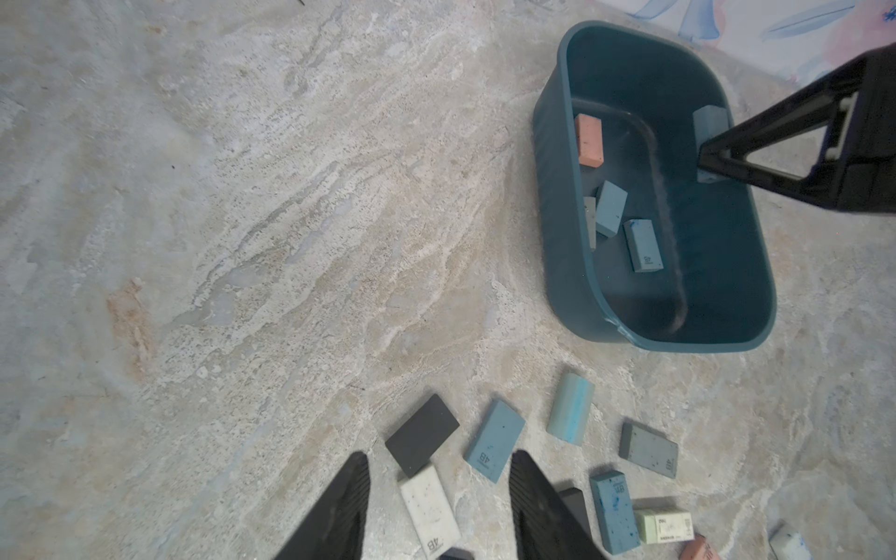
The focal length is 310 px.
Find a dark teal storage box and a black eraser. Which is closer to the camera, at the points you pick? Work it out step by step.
Dark teal storage box: at (701, 306), depth ≈ 26.8 cm
Black eraser: at (427, 428), depth ≈ 20.4 cm
Compare the depths: 20.4 < 26.8
Answer: black eraser
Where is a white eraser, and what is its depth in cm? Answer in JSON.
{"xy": [782, 541], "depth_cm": 25.1}
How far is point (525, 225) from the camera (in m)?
0.27
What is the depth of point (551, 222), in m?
0.24
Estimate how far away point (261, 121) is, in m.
0.23
